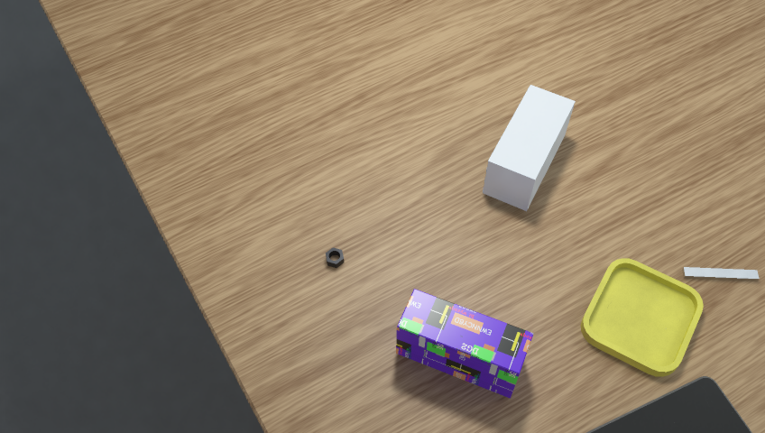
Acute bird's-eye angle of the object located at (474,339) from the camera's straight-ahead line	67 deg
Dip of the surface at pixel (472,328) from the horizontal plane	0 deg
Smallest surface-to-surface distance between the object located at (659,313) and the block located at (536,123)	9.6 cm
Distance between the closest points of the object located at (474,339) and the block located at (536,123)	15.0 cm
